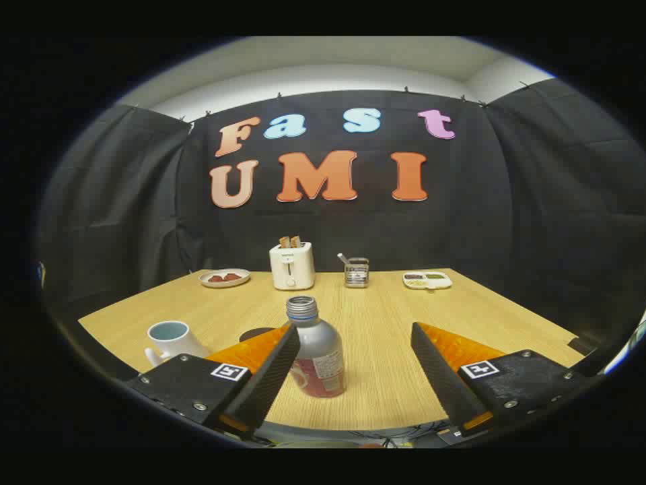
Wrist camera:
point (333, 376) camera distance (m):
0.19
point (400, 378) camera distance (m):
0.23
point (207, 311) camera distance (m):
0.49
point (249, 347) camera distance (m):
0.11
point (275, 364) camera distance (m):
0.09
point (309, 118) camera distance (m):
0.85
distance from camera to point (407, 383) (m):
0.22
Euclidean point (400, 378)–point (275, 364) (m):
0.24
